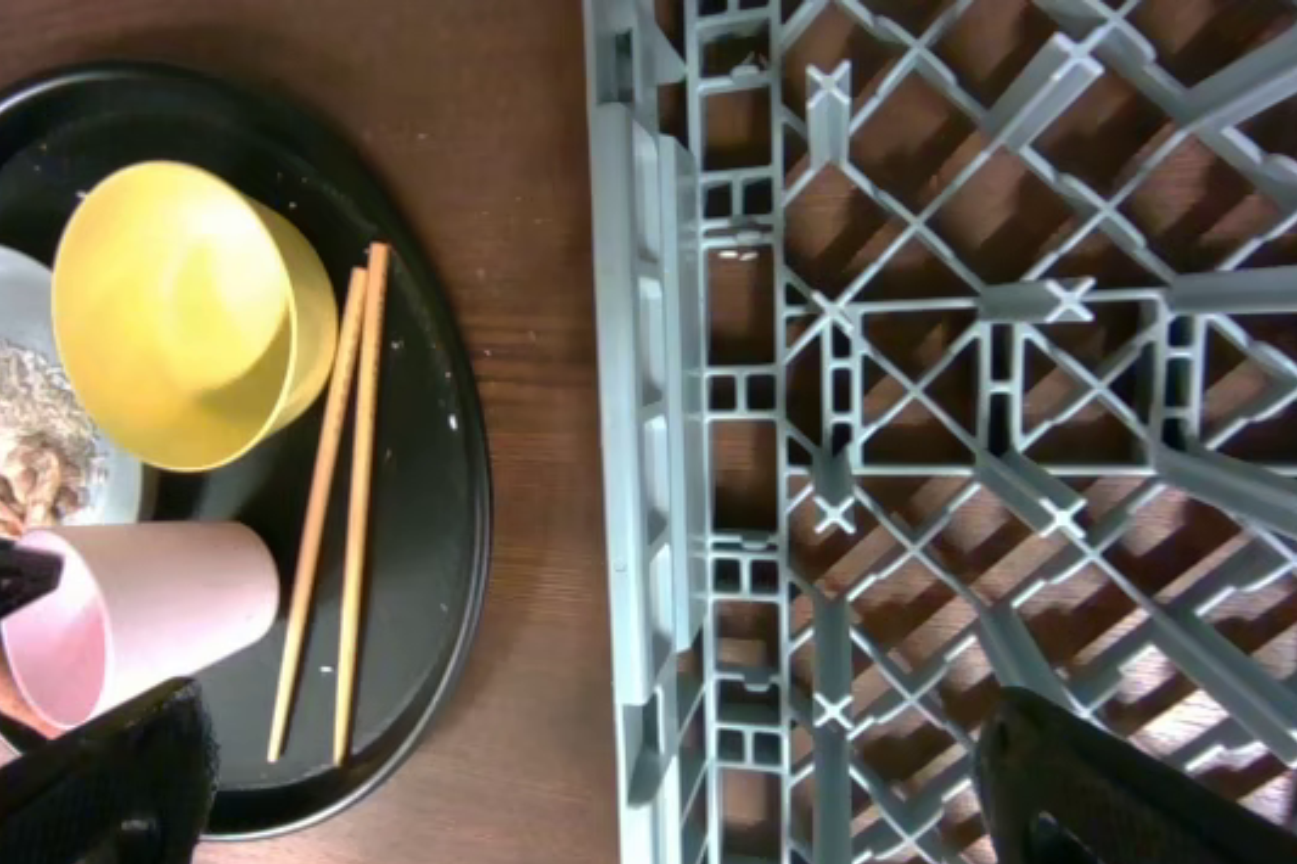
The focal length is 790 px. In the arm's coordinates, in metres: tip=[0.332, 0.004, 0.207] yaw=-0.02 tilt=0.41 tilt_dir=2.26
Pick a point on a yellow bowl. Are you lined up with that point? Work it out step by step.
Yellow bowl: at (193, 305)
Where the gripper would land: (743, 464)
Gap right in the image ≈ -0.246 m
Gap up in the image ≈ 0.062 m
Image right, in the arm's axes = (cos(yaw), sin(yaw)) = (cos(-0.02), sin(-0.02)) = (1.000, -0.020)
Image up, in the arm's axes = (-sin(yaw), cos(yaw)) = (0.020, 1.000)
Move = gap right × image right + gap up × image up = -0.246 × (1.000, -0.020) + 0.062 × (0.020, 1.000) = (-0.245, 0.067) m
Target = tip + move = (0.332, 0.004) + (-0.245, 0.067) = (0.087, 0.071) m
Distance to move = √((-0.245)² + 0.067²) = 0.254 m
Lined up (within 0.02 m)? 0.254 ≥ 0.02, so no
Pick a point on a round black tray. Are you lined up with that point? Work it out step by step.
Round black tray: at (96, 118)
Where the gripper would land: (743, 464)
Gap right in the image ≈ -0.297 m
Gap up in the image ≈ 0.149 m
Image right, in the arm's axes = (cos(yaw), sin(yaw)) = (cos(-0.02), sin(-0.02)) = (1.000, -0.020)
Image up, in the arm's axes = (-sin(yaw), cos(yaw)) = (0.020, 1.000)
Move = gap right × image right + gap up × image up = -0.297 × (1.000, -0.020) + 0.149 × (0.020, 1.000) = (-0.294, 0.155) m
Target = tip + move = (0.332, 0.004) + (-0.294, 0.155) = (0.038, 0.159) m
Distance to move = √((-0.294)² + 0.155²) = 0.332 m
Lined up (within 0.02 m)? 0.332 ≥ 0.02, so no
